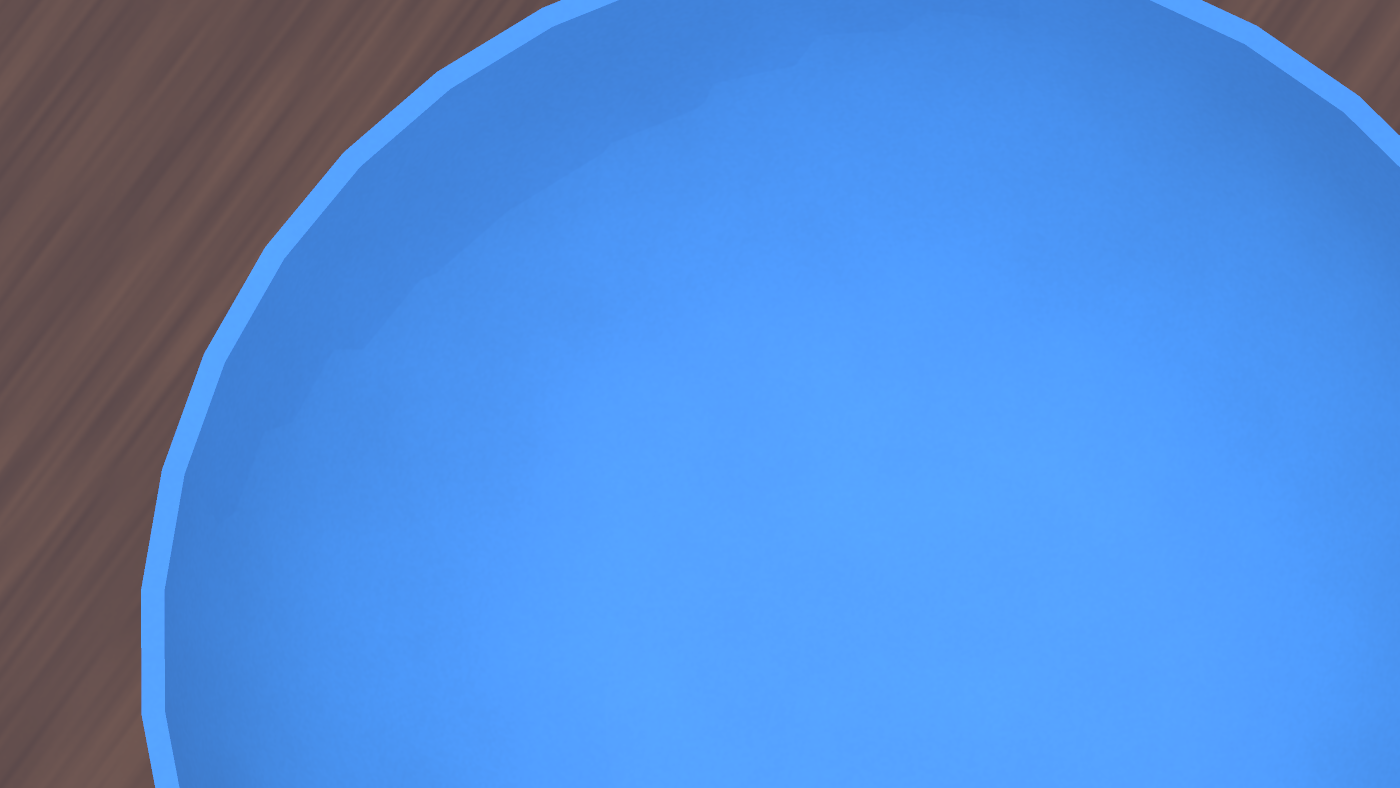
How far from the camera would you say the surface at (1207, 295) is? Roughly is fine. Estimated at 73 cm.
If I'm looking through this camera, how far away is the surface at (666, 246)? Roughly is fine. 74 cm, roughly.
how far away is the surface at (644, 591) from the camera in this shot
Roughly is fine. Close to 74 cm.
